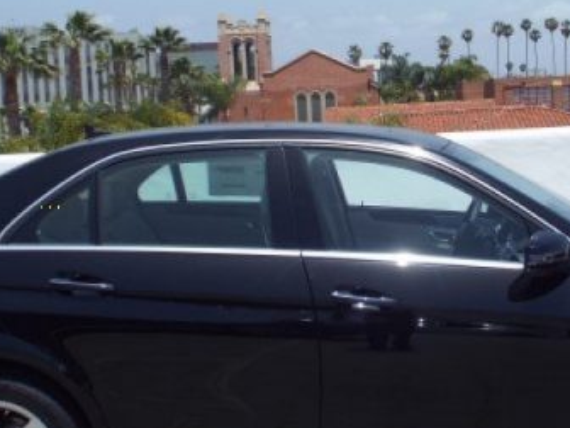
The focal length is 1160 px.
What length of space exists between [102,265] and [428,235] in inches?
49.9

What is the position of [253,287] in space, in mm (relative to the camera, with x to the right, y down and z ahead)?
(-112, 267, 4309)

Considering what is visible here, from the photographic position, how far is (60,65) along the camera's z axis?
7420 cm

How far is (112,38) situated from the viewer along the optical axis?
2818 inches

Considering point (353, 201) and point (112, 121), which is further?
point (112, 121)

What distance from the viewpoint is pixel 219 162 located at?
181 inches

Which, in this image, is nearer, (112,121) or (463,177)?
(463,177)

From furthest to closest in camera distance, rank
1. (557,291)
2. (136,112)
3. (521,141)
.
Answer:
(136,112), (521,141), (557,291)

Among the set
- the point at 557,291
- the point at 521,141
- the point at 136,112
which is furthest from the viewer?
the point at 136,112

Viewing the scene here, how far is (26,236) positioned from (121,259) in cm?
38

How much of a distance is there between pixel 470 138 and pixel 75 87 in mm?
62291

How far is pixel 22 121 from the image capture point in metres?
61.3

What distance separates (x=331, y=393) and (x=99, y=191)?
3.87 ft

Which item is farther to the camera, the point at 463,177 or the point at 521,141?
the point at 521,141

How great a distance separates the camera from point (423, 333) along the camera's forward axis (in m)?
4.20

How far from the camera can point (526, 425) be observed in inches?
167

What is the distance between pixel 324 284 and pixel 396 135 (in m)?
0.79

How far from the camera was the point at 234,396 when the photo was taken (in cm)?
433

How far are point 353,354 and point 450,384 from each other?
37 cm

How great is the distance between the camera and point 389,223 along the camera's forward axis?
475 centimetres

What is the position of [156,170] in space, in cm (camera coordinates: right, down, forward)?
(-50, -17, 464)

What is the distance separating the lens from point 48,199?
14.9ft

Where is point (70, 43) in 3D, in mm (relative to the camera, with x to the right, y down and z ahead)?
(-12569, -10037, 69047)
